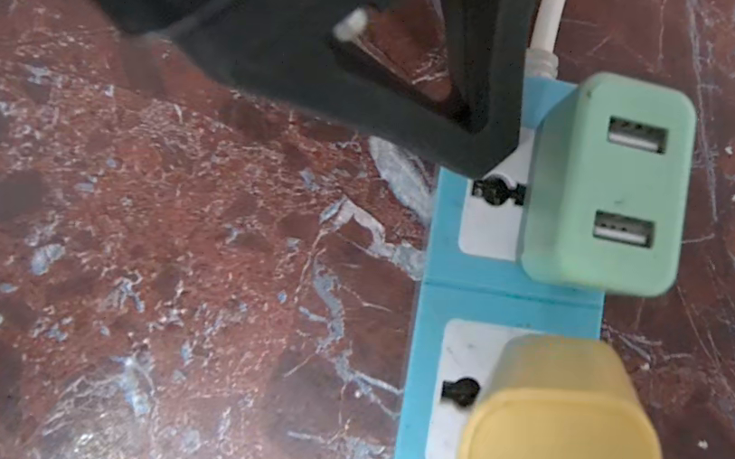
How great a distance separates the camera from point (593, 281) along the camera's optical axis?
0.367 ft

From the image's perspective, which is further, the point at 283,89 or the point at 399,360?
the point at 399,360

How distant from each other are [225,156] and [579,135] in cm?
11.3

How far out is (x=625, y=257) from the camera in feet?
0.362

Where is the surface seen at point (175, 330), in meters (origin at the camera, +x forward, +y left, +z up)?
(0.193, 0.049, -0.025)

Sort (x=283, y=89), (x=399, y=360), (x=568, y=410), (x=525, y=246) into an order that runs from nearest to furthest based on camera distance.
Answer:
(x=568, y=410), (x=283, y=89), (x=525, y=246), (x=399, y=360)

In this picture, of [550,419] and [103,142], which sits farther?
[103,142]

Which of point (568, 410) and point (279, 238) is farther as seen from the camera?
point (279, 238)

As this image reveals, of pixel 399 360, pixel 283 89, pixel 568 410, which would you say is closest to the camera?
pixel 568 410

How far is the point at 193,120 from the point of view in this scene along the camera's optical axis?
195 mm

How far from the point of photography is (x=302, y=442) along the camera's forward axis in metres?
0.189

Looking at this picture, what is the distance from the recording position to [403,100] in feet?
0.393

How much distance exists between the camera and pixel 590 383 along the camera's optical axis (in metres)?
0.081

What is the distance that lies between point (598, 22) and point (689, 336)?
0.102 m

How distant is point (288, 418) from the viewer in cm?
19.0

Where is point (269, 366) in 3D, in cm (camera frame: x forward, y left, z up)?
(19.1, 2.4, -3.5)

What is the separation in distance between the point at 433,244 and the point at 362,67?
55 millimetres

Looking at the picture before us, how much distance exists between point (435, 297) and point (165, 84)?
3.87 inches

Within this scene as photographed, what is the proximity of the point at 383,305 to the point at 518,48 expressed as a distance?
0.090 meters

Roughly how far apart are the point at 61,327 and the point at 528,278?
12.5 cm

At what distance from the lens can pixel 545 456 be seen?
0.079 m

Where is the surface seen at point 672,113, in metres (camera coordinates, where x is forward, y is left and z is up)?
(0.110, -0.060, 0.021)

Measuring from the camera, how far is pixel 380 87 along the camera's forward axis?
11.4 cm
